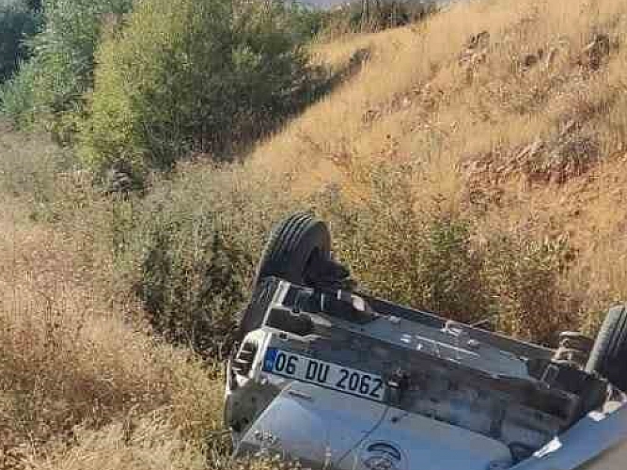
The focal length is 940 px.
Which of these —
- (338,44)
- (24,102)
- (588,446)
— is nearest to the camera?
(588,446)

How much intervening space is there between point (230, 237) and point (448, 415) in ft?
12.3

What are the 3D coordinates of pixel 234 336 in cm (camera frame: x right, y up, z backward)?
(-60, -76, -699)

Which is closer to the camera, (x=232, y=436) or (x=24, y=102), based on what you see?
(x=232, y=436)

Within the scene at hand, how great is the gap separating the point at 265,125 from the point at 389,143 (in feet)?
11.8

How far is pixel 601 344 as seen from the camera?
18.3 feet

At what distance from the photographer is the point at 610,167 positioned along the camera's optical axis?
959 centimetres

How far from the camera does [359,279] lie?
778 centimetres

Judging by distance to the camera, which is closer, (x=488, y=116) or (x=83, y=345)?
(x=83, y=345)

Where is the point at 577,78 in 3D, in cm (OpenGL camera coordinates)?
(298, 177, -1140)

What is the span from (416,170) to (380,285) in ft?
10.2

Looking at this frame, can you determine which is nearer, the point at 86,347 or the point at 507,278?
the point at 86,347

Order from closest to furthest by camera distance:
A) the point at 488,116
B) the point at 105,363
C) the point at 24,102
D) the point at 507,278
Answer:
the point at 105,363 < the point at 507,278 < the point at 488,116 < the point at 24,102

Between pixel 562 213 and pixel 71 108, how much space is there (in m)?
12.3

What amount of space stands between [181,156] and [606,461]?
1077cm

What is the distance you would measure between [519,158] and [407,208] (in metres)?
2.60

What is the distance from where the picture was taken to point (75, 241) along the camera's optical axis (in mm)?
8622

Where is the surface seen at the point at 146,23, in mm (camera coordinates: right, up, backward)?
(-2740, 3428, -15317)

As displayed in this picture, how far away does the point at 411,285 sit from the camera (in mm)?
7569

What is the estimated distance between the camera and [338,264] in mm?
6752

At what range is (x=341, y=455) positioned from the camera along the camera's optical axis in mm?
4476

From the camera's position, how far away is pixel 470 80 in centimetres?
1312

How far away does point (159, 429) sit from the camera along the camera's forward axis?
16.2ft
